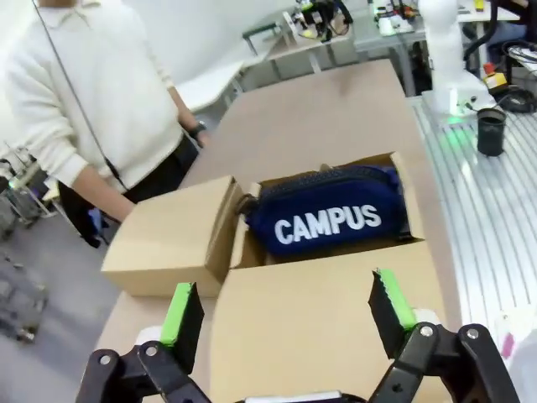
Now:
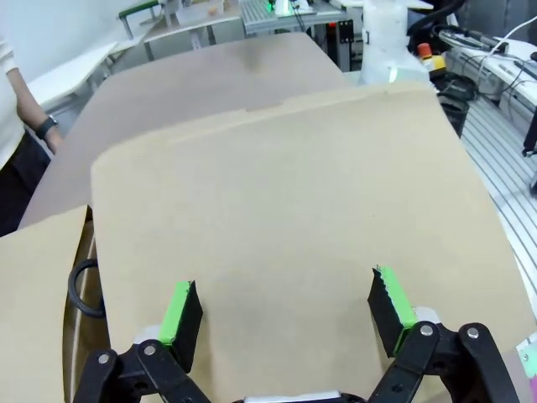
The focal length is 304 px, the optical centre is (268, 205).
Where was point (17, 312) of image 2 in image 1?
[190, 218]
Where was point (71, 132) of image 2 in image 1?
[214, 135]
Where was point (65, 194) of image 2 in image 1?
[213, 175]
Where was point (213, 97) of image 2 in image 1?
[313, 116]
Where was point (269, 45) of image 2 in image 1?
[359, 73]
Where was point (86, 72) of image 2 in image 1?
[220, 88]
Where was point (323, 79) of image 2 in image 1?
[389, 102]
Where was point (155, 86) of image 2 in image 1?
[275, 105]
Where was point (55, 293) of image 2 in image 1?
[214, 208]
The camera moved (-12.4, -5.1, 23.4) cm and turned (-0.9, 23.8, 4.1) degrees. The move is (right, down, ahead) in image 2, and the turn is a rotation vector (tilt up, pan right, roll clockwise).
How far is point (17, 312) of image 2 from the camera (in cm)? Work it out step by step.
Match in image 1: (190, 218)
Lens distortion: too large to triangulate
Depth by eye ≈ 16.1 cm
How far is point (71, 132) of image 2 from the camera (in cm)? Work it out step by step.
Match in image 1: (214, 135)
Lens distortion: too large to triangulate
Depth by eye ≈ 55.4 cm
